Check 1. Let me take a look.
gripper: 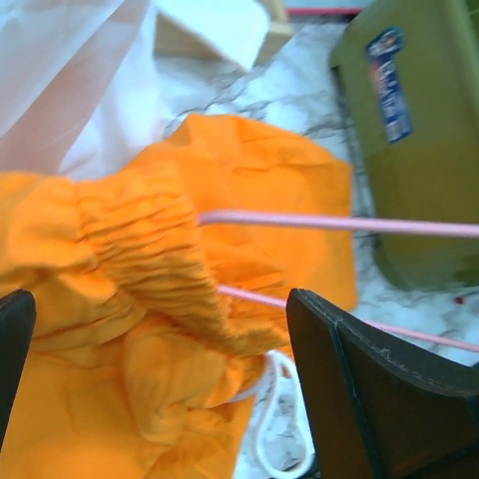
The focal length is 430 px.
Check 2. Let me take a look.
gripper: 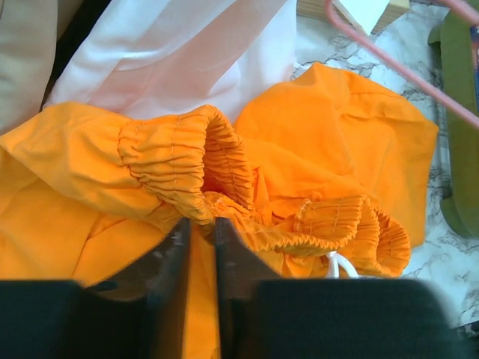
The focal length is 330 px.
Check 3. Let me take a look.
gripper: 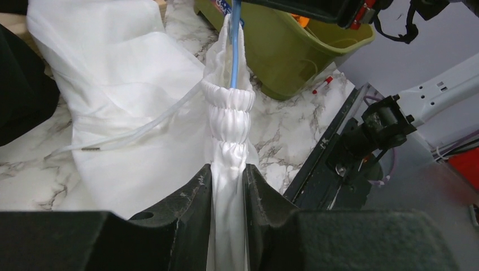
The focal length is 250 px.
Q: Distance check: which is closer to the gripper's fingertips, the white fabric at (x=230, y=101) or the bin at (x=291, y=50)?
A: white fabric
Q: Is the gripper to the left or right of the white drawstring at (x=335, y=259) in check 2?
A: left
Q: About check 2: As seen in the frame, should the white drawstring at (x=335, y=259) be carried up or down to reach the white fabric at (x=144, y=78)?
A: up
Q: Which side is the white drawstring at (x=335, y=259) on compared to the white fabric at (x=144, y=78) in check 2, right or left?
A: right
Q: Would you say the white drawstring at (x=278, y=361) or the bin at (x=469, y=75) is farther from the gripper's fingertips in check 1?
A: bin
